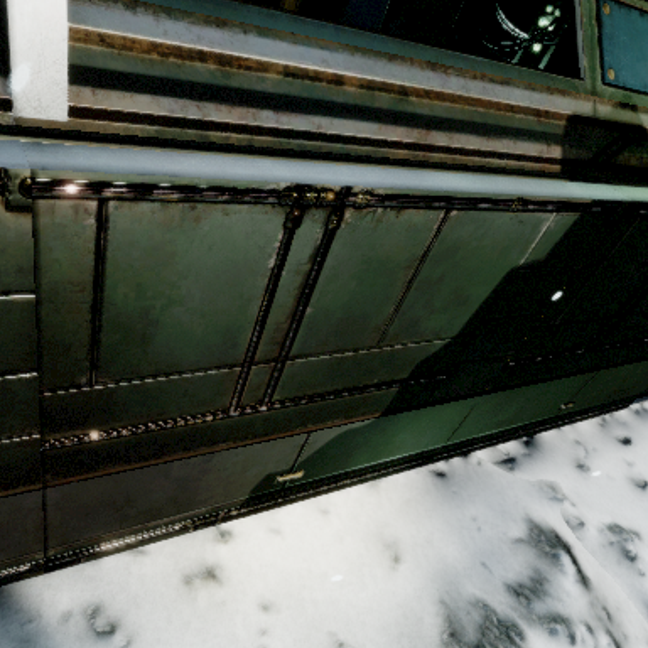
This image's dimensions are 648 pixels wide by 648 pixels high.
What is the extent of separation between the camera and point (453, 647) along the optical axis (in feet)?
13.1

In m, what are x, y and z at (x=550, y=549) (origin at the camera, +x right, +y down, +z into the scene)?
(2.10, 2.12, 5.05)

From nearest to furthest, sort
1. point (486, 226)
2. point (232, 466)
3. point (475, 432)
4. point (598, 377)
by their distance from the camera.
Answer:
point (486, 226)
point (232, 466)
point (475, 432)
point (598, 377)

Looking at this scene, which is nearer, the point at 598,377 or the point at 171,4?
the point at 171,4

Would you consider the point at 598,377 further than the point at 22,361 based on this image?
Yes

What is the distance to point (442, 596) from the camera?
172 inches

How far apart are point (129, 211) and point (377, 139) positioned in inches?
54.6

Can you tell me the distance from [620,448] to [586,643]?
299 cm

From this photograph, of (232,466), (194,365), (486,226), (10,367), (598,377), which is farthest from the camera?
(598,377)

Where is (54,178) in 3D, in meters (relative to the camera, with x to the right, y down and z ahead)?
(-0.92, -0.49, 1.81)

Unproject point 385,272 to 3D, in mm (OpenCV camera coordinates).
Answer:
(323, -266, 3046)

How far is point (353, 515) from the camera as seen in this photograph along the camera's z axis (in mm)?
4677

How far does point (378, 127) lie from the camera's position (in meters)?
2.88

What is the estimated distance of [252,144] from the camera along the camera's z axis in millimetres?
2453

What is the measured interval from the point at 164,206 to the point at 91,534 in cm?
240

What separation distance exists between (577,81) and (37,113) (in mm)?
3392

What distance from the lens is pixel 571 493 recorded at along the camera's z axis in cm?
592

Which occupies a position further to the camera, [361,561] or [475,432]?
[475,432]

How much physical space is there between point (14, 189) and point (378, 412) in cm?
300

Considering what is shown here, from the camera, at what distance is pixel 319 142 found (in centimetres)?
266

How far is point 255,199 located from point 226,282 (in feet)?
1.38

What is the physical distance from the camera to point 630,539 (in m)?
5.58

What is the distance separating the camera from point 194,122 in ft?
7.56
